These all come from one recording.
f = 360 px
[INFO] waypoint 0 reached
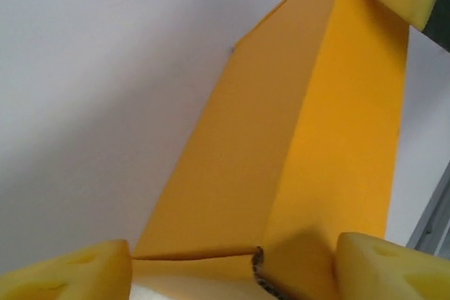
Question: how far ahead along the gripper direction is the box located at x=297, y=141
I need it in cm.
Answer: 2.4 cm

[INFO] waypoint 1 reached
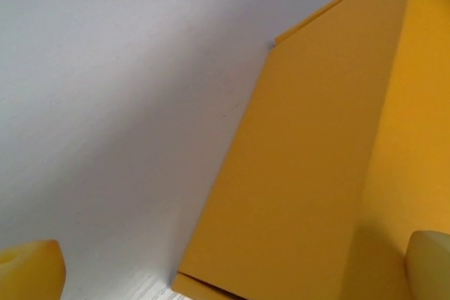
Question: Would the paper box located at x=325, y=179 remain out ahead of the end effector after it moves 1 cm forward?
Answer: Yep

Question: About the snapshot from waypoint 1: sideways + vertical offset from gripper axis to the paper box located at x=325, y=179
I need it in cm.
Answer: 3.0 cm right, 0.8 cm up

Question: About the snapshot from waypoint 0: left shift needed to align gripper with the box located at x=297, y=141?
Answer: Nope

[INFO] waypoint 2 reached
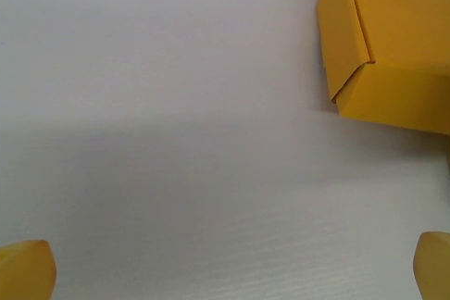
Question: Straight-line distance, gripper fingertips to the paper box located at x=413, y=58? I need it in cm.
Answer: 16.5 cm

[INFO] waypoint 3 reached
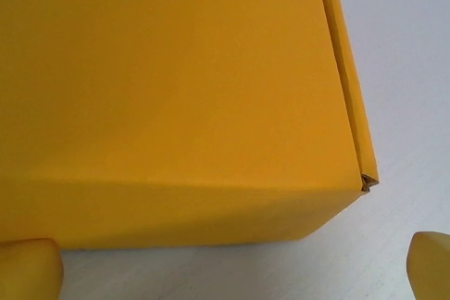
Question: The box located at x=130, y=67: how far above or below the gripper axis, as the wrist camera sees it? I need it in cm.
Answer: 4.7 cm up

